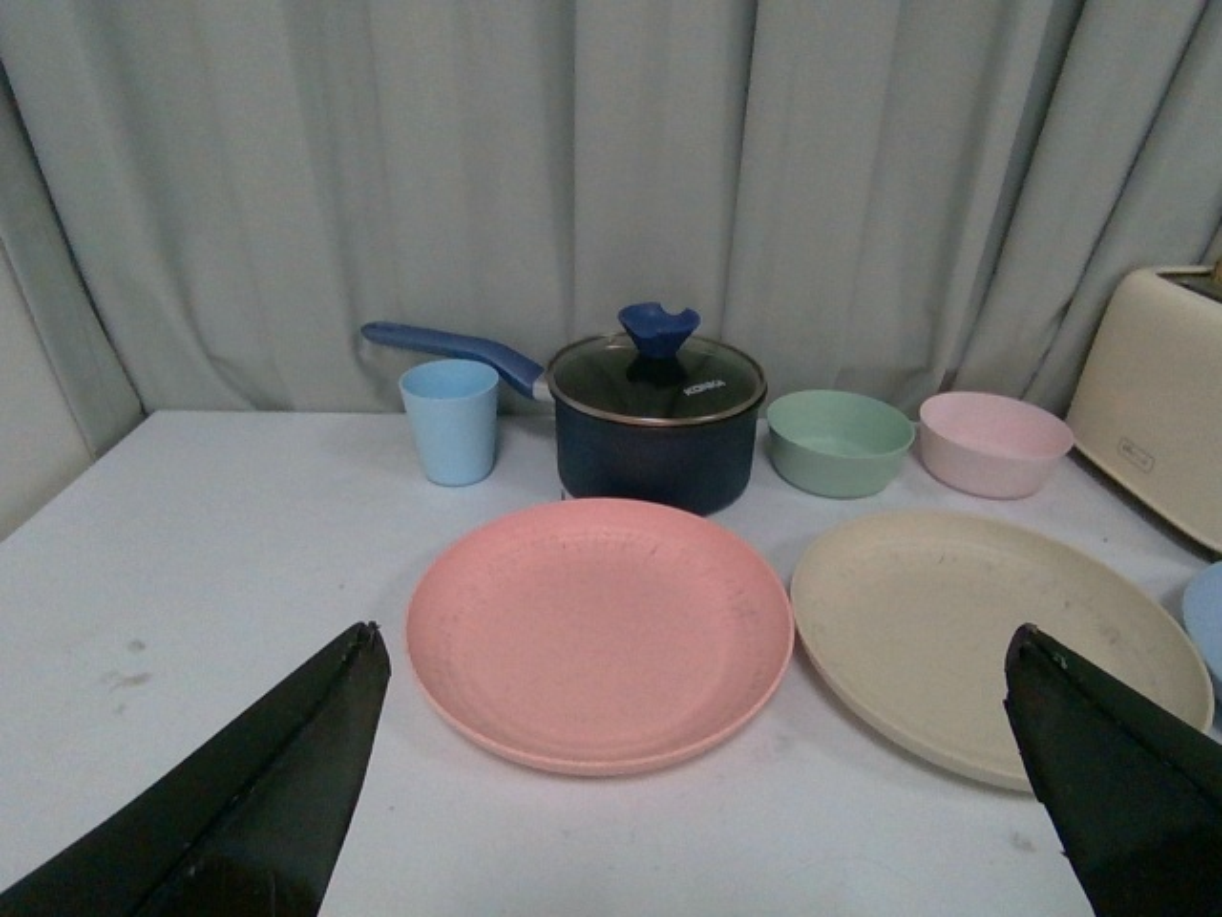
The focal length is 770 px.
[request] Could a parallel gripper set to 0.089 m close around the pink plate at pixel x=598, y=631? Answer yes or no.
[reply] no
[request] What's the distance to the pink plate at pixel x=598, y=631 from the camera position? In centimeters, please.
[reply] 46.9 cm
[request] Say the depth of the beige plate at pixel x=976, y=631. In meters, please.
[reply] 0.470 m
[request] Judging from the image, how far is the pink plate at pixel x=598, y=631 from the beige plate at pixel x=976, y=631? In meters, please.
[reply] 0.234 m
